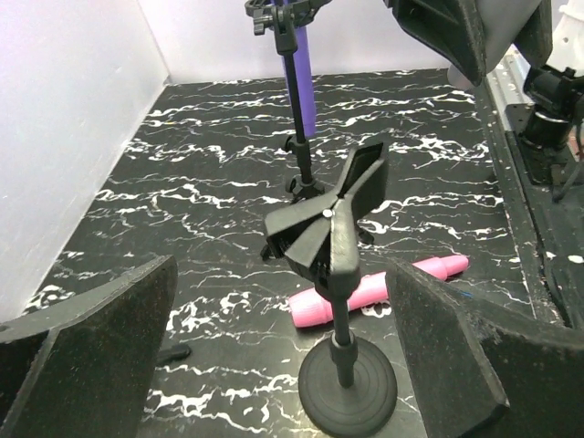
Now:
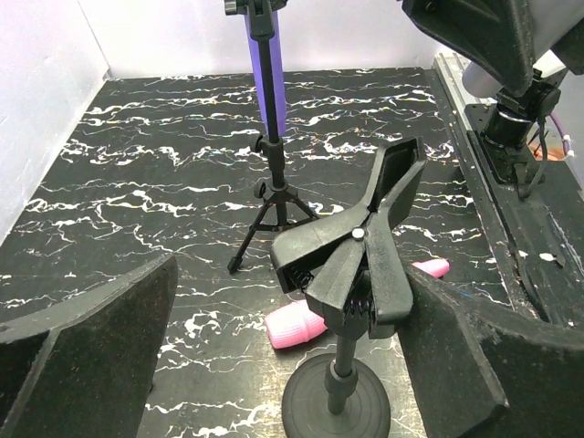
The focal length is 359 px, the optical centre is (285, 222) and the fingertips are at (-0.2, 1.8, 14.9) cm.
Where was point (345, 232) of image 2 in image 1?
[318, 212]
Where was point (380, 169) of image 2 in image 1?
[350, 166]
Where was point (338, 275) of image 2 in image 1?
[310, 242]
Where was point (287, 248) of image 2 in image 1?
[274, 222]
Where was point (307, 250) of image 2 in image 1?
[288, 224]
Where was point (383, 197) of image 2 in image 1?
[350, 187]
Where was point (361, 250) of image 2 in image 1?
[328, 226]
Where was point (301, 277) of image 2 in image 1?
[286, 246]
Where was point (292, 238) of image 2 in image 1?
[279, 215]
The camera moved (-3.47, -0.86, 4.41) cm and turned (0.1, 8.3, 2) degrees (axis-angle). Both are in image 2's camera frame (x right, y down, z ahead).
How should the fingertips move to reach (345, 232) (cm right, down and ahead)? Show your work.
Same point in image 1: (318, 212)
Lens distortion: small
Without the rotation = (318, 212) rotated by (-0.1, -8.3, -2) degrees = (266, 212)
Parallax in x = 266 - 345 = -79 px
Pixels from centre = 266 - 285 = -19 px
Depth = (focal length × move right - pixels from centre × move ahead) / parallax = (359 × (-3.47) - (-19) × 4.41) / (-79) = (-1245.73 - (-83.79)) / (-79) = -1161.94 / (-79) = 14.7 cm
Right of the camera = (x - centre x) × depth / focal length = (345 - 285) × 14.7 / 359 = 2.5 cm
Down from the camera = (y - centre y) × depth / focal length = (232 - 222) × 14.7 / 359 = 0.4 cm
From the fingertips = (right, down, depth) - fingertips = (2.5, 0.4, 14.7) - (-0.2, 1.8, 14.9) = (2.7, -1.4, -0.2) cm
Between the fingers? maybe
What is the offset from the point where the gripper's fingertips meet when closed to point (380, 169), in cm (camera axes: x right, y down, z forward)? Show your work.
Same point in image 1: (350, 166)
Lens distortion: small
Without the rotation = (350, 166) rotated by (-0.1, -8.3, -2) degrees = (295, 166)
Parallax in x = 295 - 380 = -85 px
Pixels from centre = 295 - 285 = 10 px
Depth = (focal length × move right - pixels from centre × move ahead) / parallax = (359 × (-3.47) - 10 × 4.41) / (-85) = (-1245.73 - 44.1) / (-85) = -1289.83 / (-85) = 15.2 cm
Right of the camera = (x - centre x) × depth / focal length = (380 - 285) × 15.2 / 359 = 4.0 cm
Down from the camera = (y - centre y) × depth / focal length = (169 - 222) × 15.2 / 359 = -2.2 cm
From the fingertips = (right, down, depth) - fingertips = (4.0, -2.2, 15.2) - (-0.2, 1.8, 14.9) = (4.2, -4.0, 0.3) cm
Between the fingers? no
